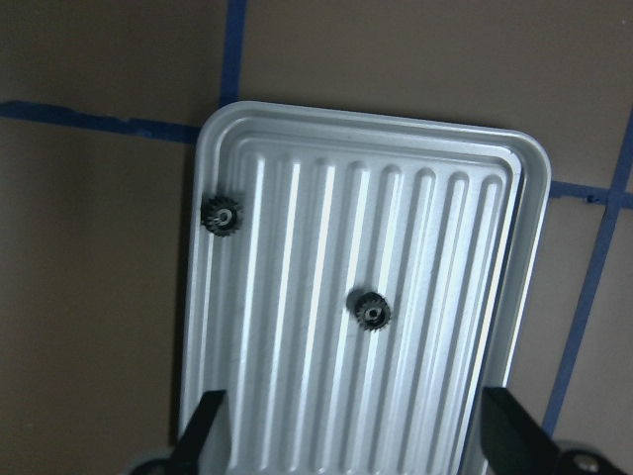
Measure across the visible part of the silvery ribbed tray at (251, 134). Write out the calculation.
True size: about 20.3 cm
Edge pixels: (188, 285), (524, 308)
Apparent size = sqrt((524 - 188)^2 + (308 - 285)^2) = 337 px
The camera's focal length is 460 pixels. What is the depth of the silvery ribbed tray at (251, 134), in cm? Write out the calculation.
Distance = focal length * true size / apparent size = 460 * 20.3 / 337 = 27.7 cm
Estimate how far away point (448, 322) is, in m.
0.292
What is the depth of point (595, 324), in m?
0.302
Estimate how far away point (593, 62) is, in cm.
26.4
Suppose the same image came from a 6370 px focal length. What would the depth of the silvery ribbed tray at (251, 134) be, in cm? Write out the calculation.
Distance = focal length * true size / apparent size = 6370 * 20.3 / 337 = 383.7 cm
